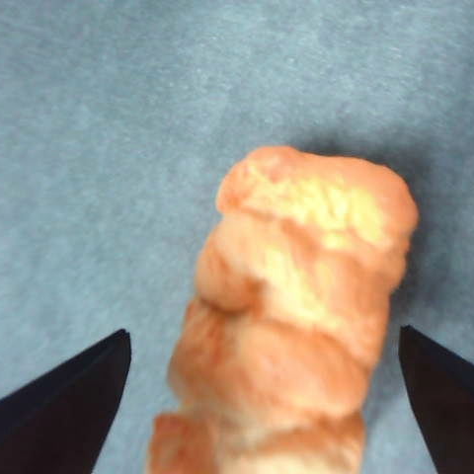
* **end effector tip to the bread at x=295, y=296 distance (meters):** 0.020
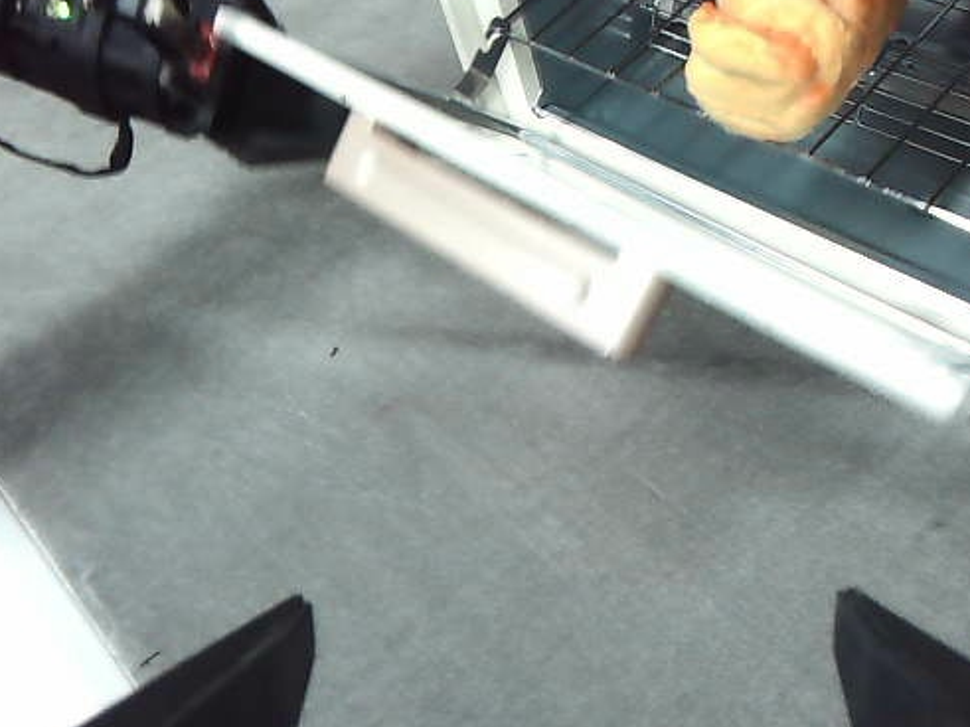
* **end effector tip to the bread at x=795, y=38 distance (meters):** 0.258
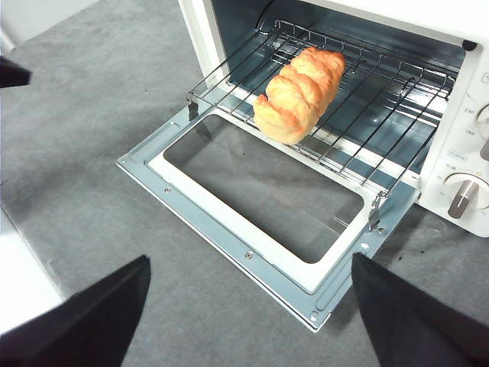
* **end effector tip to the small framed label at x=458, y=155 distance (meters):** 0.213
